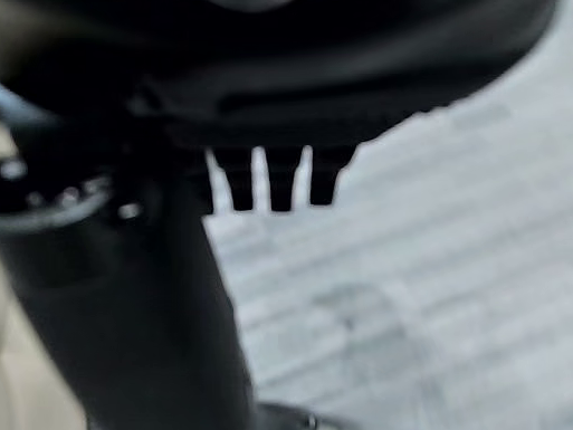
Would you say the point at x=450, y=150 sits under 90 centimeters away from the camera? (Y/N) Y
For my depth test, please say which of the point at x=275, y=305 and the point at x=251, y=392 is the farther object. the point at x=275, y=305
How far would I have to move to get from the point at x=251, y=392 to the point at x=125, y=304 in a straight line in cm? ~6.5 centimeters
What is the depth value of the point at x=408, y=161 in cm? ~68.7 centimeters
